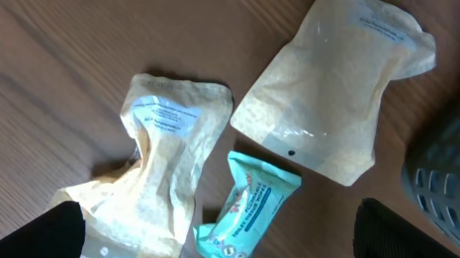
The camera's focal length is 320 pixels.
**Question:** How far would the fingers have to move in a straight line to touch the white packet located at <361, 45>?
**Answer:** Approximately 30.1 cm

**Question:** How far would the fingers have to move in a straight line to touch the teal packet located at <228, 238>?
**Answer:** Approximately 25.0 cm

